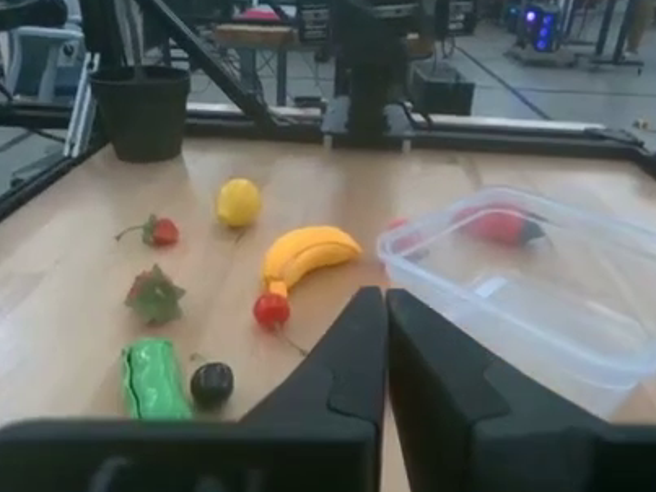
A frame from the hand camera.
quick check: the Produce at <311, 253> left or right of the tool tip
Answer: left
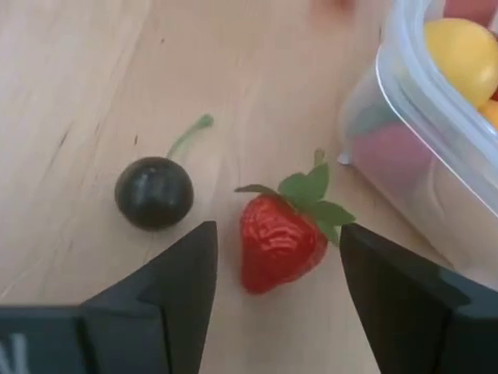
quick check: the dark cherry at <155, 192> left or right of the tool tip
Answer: left
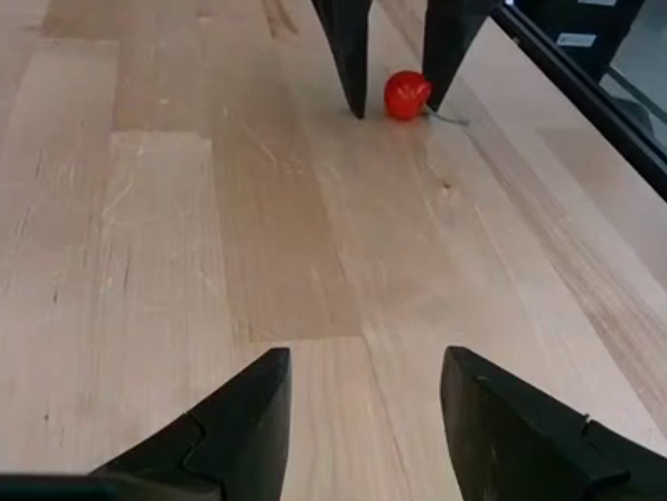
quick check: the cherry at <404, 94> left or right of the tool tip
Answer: right
